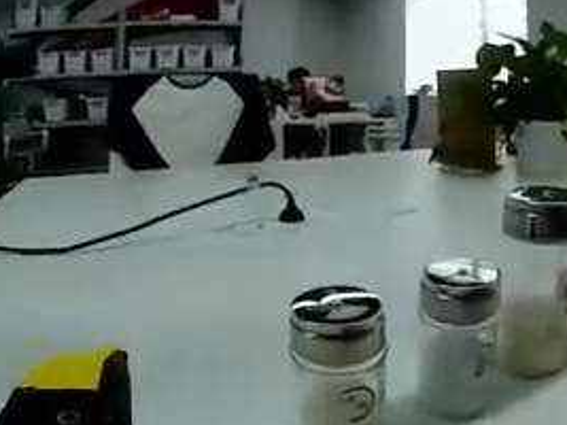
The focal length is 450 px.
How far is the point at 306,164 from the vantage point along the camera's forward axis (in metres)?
1.176

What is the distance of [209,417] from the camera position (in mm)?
251

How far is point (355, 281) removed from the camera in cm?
43.6

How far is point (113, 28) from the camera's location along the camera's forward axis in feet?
14.634

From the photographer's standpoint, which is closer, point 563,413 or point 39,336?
point 563,413

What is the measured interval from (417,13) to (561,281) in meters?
4.345

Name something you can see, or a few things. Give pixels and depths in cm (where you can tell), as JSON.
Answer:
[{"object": "potted plant", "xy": [548, 94], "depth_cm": 83.9}, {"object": "white table", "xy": [109, 313], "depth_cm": 38.0}, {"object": "black cable", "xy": [143, 222]}]

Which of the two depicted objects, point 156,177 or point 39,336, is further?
point 156,177

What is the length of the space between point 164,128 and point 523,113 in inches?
36.28

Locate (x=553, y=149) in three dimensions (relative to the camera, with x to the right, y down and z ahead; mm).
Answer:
(581, -127, 837)

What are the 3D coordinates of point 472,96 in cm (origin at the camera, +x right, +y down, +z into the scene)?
(45.4, -27.8, 98.9)

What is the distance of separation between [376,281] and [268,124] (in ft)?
2.936

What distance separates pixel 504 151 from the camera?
114.8 cm

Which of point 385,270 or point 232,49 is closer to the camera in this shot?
point 385,270

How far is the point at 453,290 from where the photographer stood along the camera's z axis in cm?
21.2

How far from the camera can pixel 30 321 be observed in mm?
352

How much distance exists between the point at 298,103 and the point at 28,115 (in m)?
3.292

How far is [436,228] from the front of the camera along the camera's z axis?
1.921 ft
